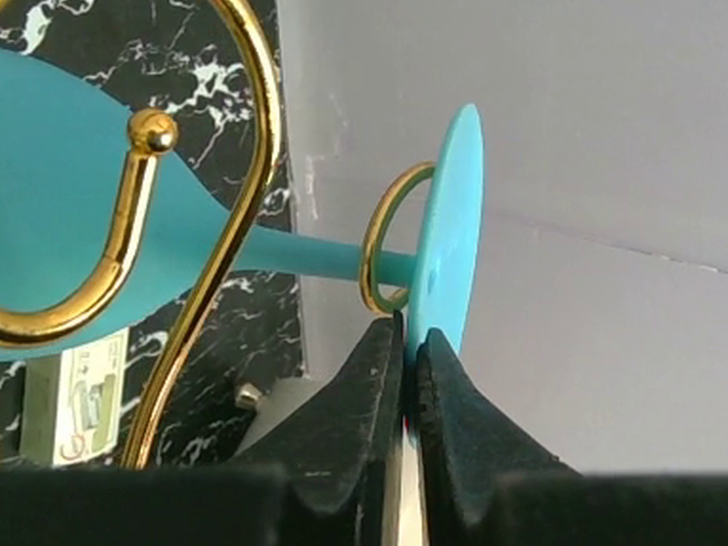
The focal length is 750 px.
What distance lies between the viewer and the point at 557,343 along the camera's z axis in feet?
2.249

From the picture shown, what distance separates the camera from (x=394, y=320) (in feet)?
0.488

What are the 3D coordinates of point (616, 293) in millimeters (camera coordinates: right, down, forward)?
(220, 18, 634)

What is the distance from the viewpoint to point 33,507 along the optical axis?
34 millimetres

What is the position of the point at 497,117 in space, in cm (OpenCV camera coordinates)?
(11.1, -13.0, 61.1)

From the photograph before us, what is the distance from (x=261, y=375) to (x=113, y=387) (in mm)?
239

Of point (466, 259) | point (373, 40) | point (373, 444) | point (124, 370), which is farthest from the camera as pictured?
point (373, 40)

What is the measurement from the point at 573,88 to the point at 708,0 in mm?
115

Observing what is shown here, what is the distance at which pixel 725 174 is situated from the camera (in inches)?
21.29

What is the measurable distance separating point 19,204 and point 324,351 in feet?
2.231

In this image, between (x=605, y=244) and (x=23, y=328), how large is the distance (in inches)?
23.11

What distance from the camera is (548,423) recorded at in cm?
73.4

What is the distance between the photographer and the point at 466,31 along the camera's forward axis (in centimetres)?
59.0

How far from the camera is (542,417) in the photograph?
0.734 meters

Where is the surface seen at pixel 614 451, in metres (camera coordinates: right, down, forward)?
(0.244, 0.173, 0.711)

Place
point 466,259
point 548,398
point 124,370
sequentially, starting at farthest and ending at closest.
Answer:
point 548,398 > point 124,370 > point 466,259

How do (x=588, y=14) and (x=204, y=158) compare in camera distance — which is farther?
(x=204, y=158)

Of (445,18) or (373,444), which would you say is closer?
(373,444)

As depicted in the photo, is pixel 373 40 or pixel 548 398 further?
pixel 548 398

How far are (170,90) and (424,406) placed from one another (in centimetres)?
49.9

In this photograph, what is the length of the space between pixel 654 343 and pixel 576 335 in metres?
0.069

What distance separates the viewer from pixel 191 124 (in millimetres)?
579

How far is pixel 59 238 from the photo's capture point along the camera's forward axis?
0.511ft
